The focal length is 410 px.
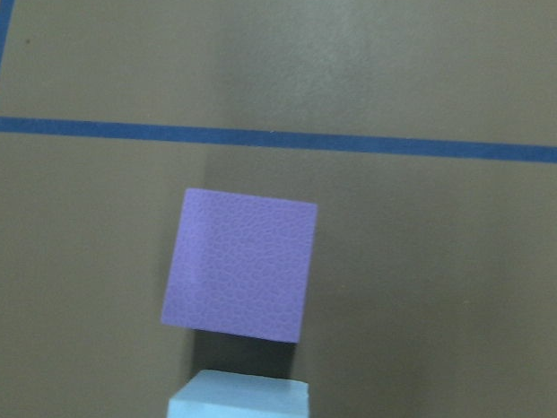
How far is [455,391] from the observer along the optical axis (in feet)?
0.729

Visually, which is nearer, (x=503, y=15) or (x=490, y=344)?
(x=490, y=344)

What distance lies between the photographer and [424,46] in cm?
25.7

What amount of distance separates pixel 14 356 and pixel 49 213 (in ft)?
0.275

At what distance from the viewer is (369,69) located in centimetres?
25.6

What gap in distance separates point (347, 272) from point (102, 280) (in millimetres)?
141

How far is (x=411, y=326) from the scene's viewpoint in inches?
9.00

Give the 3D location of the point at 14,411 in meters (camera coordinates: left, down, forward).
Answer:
(0.146, 0.112, 0.228)

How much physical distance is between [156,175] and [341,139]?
113mm

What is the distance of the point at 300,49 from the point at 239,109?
5.5 cm

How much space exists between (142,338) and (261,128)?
0.140 metres

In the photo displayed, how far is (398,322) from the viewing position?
9.02 inches

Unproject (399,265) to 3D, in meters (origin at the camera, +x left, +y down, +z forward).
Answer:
(-0.069, 0.032, 0.235)

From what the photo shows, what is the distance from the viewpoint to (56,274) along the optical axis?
0.791 ft

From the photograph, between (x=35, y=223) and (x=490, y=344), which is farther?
(x=35, y=223)

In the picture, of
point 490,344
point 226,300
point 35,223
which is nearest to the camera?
point 226,300

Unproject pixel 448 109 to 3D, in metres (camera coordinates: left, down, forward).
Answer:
(-0.103, -0.060, 0.249)

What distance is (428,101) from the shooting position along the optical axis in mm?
251

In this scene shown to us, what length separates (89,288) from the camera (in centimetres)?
23.9

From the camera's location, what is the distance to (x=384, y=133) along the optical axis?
24.8 cm

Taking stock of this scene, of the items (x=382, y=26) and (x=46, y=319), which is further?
(x=382, y=26)

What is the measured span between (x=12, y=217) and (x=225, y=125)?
0.140 meters

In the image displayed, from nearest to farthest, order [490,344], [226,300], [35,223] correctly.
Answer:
[226,300] < [490,344] < [35,223]
